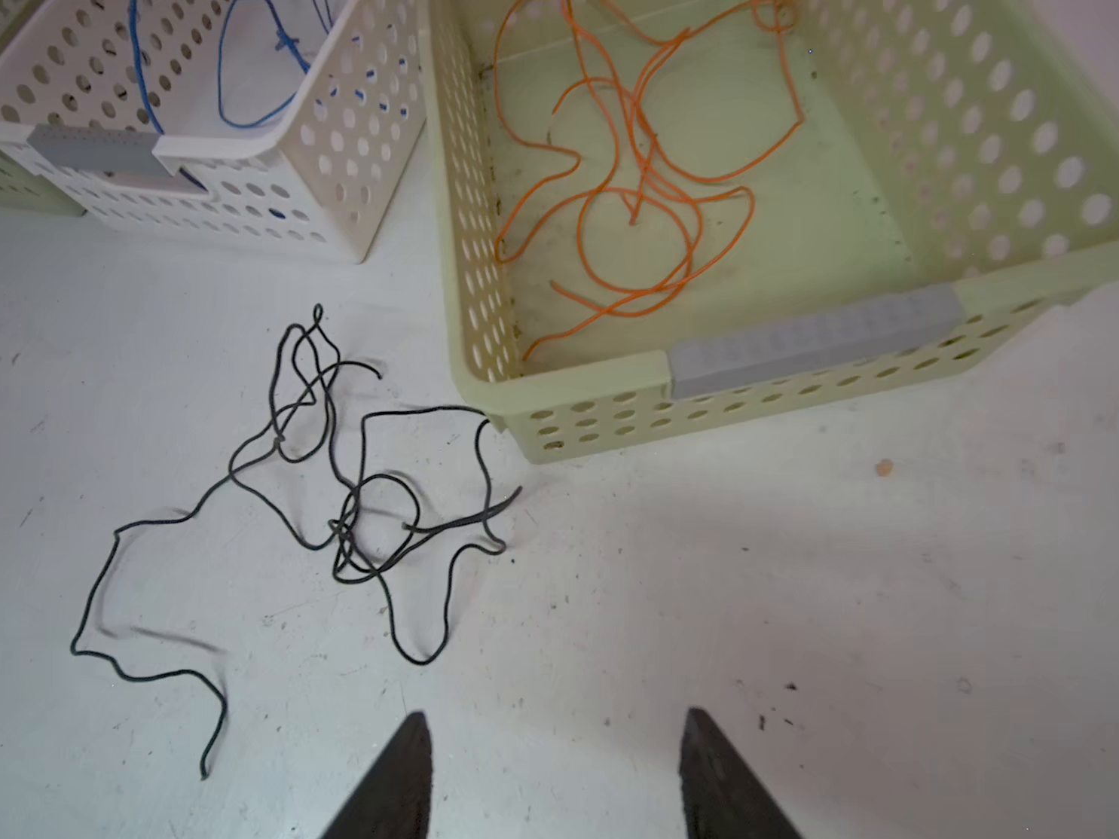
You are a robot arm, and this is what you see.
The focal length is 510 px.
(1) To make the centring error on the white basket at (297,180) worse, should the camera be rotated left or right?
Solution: Right.
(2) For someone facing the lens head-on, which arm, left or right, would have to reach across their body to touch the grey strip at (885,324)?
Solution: Right.
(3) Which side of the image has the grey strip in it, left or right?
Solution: Right.
